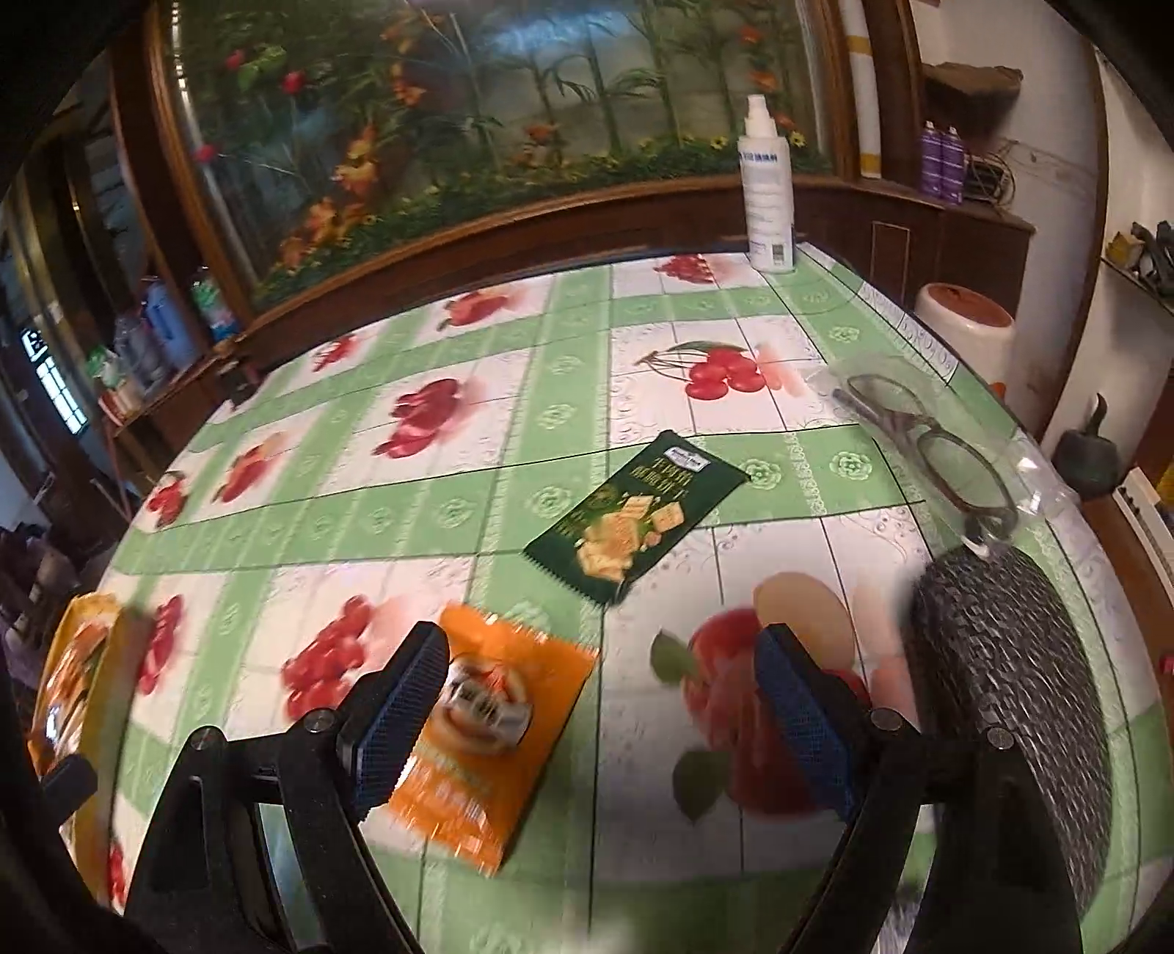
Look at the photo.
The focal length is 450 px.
If we cropped this photo down to only its left half, would the white spray bottle at 764,153 still be in it? No
To shift a zoomed-in viewing window from the white spray bottle at 764,153 over to the yellow biscuit packet at 515,680, would the window move right or left? Left
Adding atmospheric haze in post, where far objects fade toward gray, which of the white spray bottle at 764,153 or the green packet at 633,518 would fade more toward gray? The white spray bottle
Suppose a depth sensor's output is colored so far things are bright and near things are dark. Which of the white spray bottle at 764,153 or the green packet at 633,518 shows up darker? The green packet
